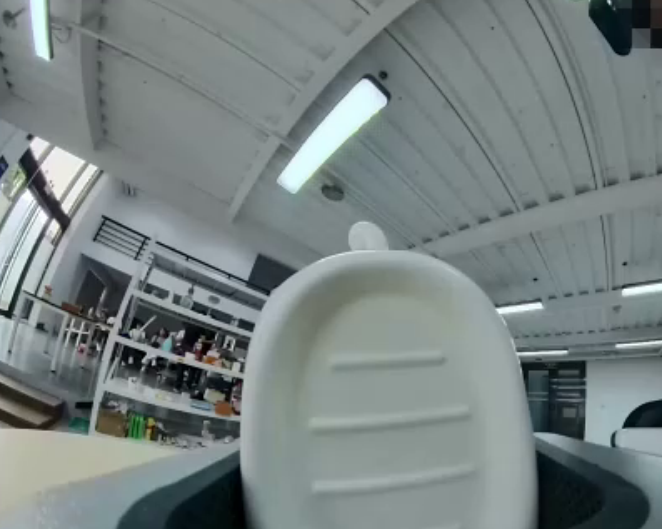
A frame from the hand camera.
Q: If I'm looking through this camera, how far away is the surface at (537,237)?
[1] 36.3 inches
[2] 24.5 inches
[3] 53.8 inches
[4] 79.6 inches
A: [4] 79.6 inches
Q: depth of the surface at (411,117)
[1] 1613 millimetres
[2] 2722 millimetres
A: [1] 1613 millimetres
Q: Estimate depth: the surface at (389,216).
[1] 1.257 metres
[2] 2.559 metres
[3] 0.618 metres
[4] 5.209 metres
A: [2] 2.559 metres
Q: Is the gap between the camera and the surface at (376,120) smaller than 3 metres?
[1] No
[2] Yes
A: [2] Yes
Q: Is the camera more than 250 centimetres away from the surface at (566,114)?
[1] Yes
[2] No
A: [2] No
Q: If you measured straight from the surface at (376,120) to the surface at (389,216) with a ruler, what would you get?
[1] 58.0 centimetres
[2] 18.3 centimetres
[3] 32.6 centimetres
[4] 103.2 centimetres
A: [4] 103.2 centimetres
